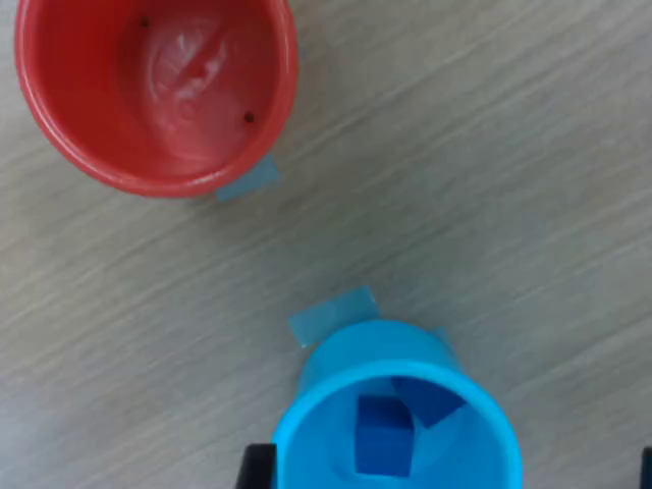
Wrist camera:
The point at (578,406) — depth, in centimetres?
31.8 cm.
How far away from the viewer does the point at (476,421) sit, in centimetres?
27.7 cm.
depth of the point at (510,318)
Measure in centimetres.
30.8 cm.
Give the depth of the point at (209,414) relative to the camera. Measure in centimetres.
32.0 cm.
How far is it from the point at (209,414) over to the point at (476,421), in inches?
5.3 in.
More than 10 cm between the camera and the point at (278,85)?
Yes.
